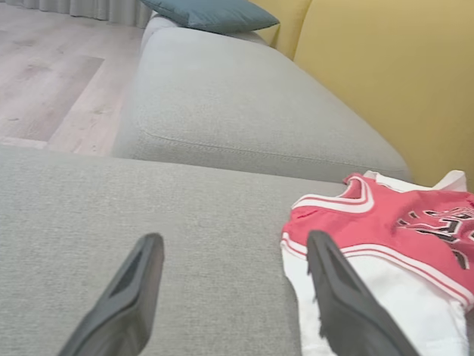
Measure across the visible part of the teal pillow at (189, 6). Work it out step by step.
Actual size ≈ 63.5 cm
Opposite edges: (140, 0), (277, 19)
Size in pixels = sqrt((277 - 140)^2 + (19 - 0)^2) = 138 px
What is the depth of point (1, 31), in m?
2.256
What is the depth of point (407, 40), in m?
0.837
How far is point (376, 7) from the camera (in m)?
0.985
